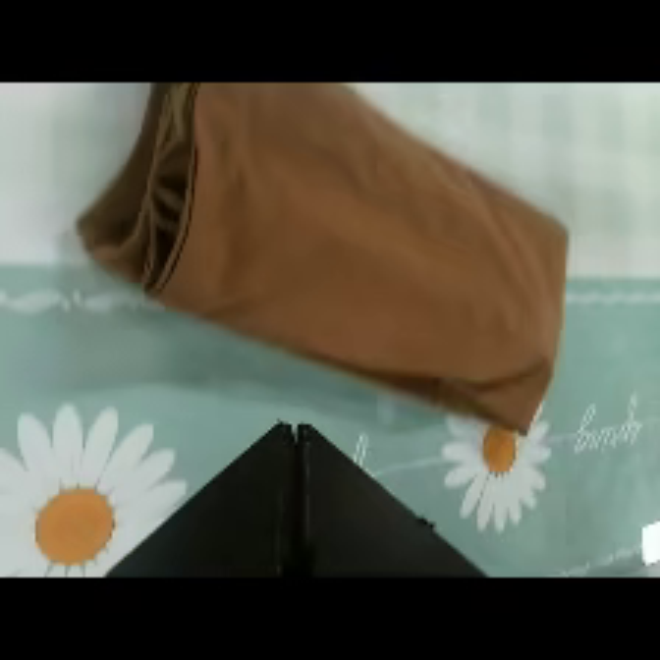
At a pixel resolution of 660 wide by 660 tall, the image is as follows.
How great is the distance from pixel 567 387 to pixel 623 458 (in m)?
0.096

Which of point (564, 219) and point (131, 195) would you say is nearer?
point (131, 195)

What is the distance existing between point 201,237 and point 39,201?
0.082 m

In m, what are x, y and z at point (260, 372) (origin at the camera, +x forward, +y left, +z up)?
(0.408, 0.027, -0.018)

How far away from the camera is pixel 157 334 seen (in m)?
0.374

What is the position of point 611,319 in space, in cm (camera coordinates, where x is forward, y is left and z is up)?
(60.7, -26.1, 1.9)

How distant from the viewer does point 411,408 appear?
473mm

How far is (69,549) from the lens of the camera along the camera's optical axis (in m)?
0.340

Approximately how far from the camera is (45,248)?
1.131ft

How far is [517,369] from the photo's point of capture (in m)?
0.521

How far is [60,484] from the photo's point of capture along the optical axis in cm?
34.0

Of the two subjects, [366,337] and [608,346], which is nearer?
[366,337]

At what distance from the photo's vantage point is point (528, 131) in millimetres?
556

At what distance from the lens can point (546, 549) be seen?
0.546 meters

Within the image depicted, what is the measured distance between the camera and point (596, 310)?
596 mm

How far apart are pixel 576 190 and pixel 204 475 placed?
0.399m

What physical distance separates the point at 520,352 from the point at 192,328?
0.257 metres

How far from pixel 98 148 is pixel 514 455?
360 mm

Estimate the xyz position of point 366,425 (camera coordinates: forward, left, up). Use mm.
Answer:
(450, -38, -54)

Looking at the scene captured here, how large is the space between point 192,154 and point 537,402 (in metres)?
0.325

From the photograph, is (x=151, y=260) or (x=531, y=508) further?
(x=531, y=508)
